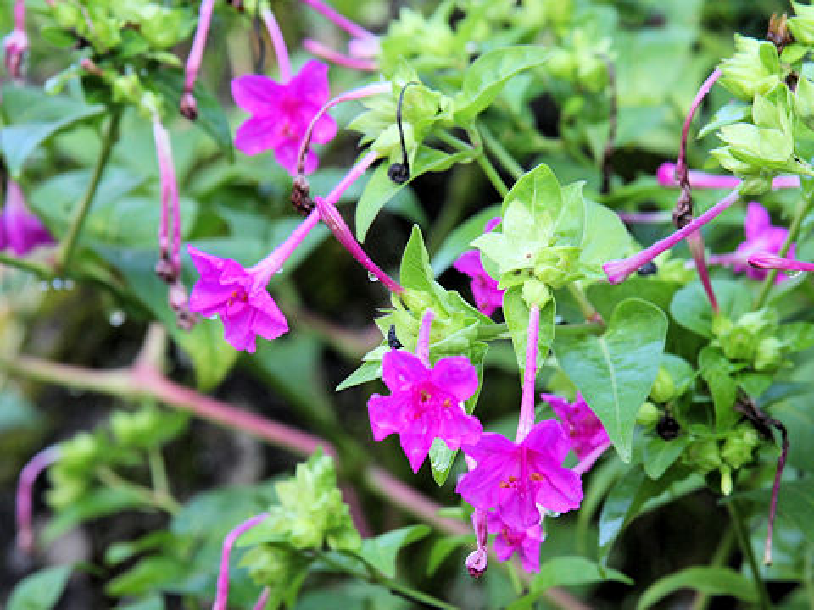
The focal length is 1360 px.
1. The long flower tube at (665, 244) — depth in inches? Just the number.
11.5
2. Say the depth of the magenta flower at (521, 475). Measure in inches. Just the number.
11.2
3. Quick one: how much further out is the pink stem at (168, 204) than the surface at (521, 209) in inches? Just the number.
3.4
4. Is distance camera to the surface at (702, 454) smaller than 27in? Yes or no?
yes
